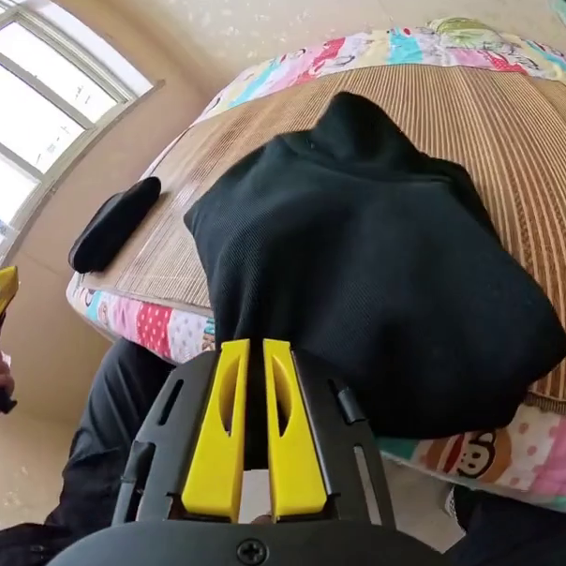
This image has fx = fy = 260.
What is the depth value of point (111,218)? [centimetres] Roughly 61.5 cm.
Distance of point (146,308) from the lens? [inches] Roughly 16.1 in.
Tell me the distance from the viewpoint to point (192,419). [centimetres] Roughly 7.0 cm.
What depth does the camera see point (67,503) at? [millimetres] Roughly 188 mm.
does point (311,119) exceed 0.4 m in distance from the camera Yes.
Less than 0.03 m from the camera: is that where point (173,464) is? No.
